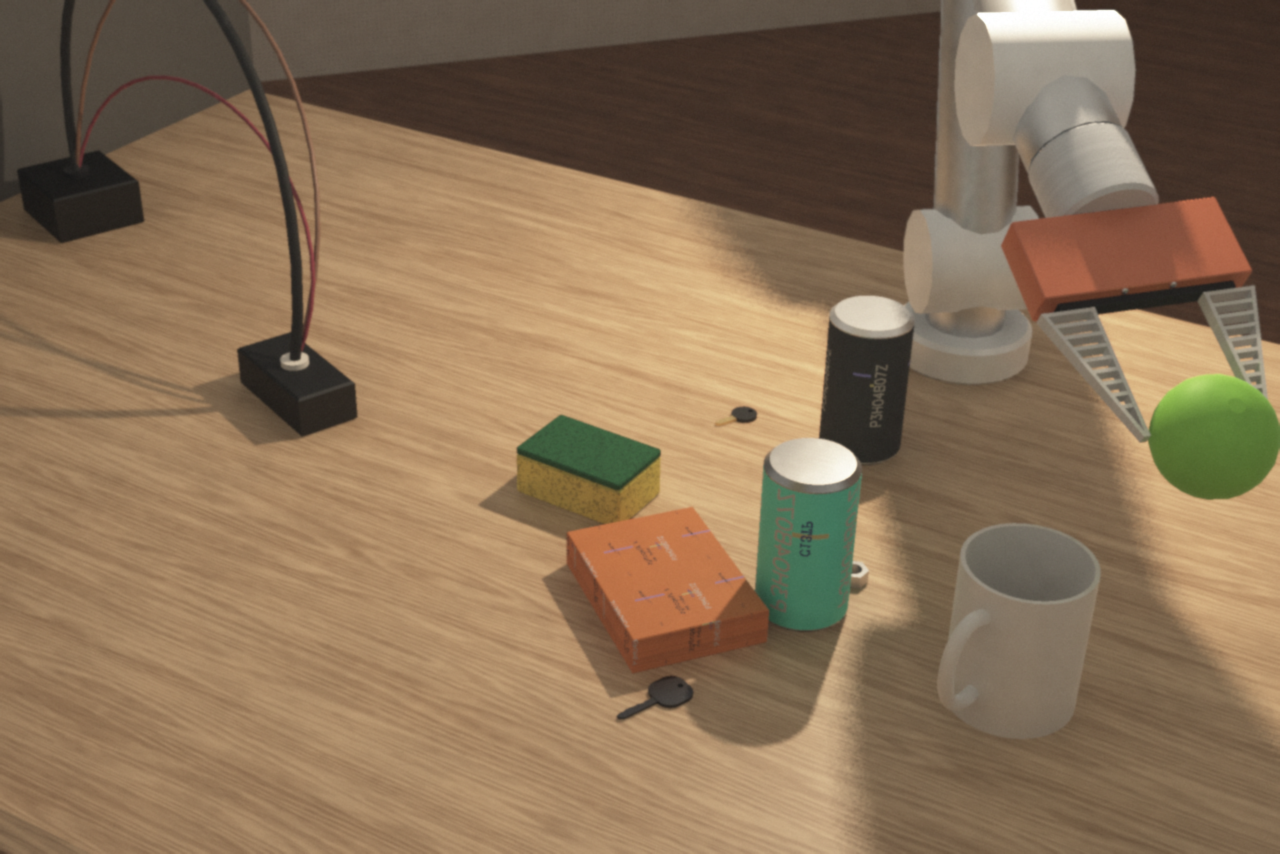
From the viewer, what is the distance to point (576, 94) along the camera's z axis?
149.10 inches

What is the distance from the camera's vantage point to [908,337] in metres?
1.342

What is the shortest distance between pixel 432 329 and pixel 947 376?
45.9 cm

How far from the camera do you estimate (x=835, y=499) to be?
1148mm

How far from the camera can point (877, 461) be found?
1.387 metres

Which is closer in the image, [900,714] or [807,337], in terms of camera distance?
[900,714]

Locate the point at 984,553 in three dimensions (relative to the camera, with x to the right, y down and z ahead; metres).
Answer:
(0.224, 0.082, 1.138)

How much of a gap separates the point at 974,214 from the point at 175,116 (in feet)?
3.192

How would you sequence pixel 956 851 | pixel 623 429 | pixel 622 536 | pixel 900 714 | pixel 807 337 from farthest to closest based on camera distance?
pixel 807 337
pixel 623 429
pixel 622 536
pixel 900 714
pixel 956 851

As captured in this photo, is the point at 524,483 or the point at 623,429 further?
the point at 623,429

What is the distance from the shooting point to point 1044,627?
107.1cm

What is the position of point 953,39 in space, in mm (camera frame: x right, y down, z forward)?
(256, -317, 1429)

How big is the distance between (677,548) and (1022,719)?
27.2 cm

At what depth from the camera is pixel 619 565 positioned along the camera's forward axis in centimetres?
122.1

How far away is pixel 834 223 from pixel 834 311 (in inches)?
75.72

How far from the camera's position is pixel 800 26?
13.802 ft

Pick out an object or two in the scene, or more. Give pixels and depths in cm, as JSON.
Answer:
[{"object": "box", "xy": [665, 589], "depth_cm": 119.8}]

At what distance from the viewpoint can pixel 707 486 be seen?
1.362 meters
